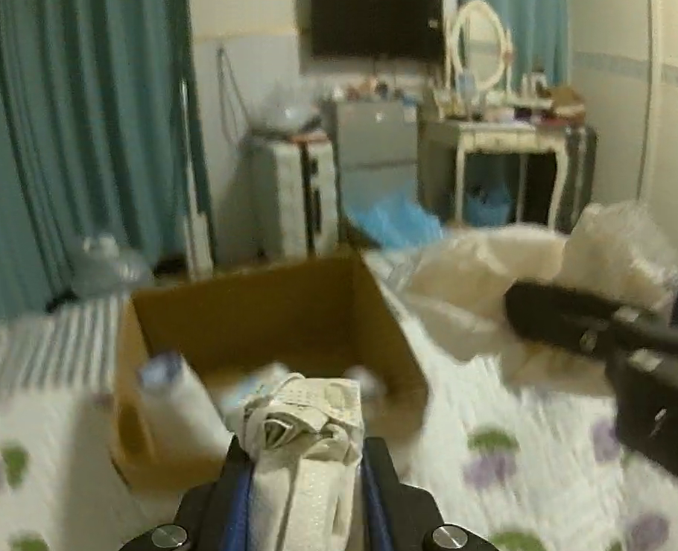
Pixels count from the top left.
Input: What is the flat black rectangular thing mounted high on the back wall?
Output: It looks like a television.
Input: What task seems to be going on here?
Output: Pale cloth items seem to be being moved into or out of a cardboard box.
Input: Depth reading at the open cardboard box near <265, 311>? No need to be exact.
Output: 43 centimeters
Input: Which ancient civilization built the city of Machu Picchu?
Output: The Inca civilization built Machu Picchu.
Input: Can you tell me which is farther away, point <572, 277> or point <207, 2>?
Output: point <207, 2>
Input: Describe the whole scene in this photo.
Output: The view is of a lived-in room, with a bed covered in a white bedspread with purple and green patches in the foreground. A brown container sits on the bed with a few items inside, and gripper jaws hold a bundle of pale fabric in front of it. Behind are teal curtains, a small grey fridge, a dark screen on the wall and a cream dressing table with an oval mirror.
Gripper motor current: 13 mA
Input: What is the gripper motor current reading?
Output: 13 mA
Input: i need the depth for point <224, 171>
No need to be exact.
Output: 214 centimeters
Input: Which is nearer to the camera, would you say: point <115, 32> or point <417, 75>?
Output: point <115, 32>
